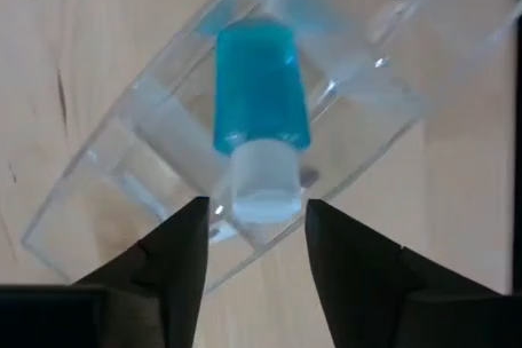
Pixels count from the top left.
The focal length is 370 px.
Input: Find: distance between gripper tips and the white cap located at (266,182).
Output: Approx. 1.2 centimeters
